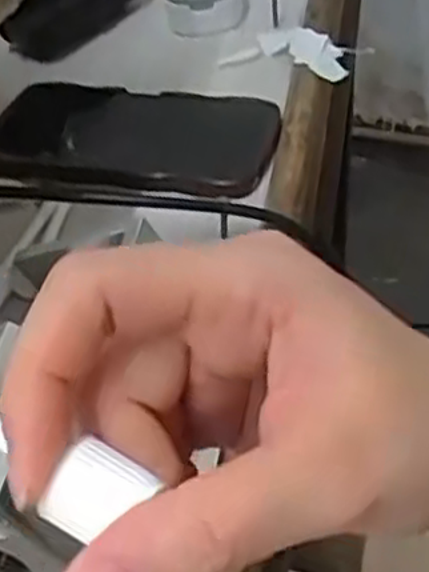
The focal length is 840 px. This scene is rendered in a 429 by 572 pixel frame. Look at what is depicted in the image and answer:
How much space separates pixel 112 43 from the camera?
0.588 metres

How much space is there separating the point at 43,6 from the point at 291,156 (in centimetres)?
25.4

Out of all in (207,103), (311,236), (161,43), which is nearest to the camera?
(311,236)

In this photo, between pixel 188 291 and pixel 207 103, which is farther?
pixel 207 103

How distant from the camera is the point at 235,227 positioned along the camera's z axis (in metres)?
0.413

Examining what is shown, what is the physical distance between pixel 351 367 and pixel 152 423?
0.144 feet

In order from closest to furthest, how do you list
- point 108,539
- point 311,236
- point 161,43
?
1. point 108,539
2. point 311,236
3. point 161,43

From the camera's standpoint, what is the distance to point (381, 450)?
171 millimetres

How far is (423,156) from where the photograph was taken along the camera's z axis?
158.1 centimetres

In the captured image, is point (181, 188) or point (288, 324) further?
point (181, 188)

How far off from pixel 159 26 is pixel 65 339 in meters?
0.468

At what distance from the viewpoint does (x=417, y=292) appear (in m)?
1.500

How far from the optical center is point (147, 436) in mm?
180

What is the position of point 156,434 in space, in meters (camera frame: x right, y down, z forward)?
(-0.012, 0.032, 0.181)

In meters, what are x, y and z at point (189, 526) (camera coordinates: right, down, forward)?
(-0.004, 0.043, 0.151)

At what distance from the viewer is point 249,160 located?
18.13 inches

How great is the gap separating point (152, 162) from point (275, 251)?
0.971ft

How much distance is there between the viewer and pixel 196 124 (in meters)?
0.480

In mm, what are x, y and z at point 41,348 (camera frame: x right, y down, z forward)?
(-33, 12, 162)

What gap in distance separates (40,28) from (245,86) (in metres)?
0.170

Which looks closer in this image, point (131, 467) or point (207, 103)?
point (131, 467)

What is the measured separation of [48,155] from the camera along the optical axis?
48.3cm

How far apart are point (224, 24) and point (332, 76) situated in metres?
0.103
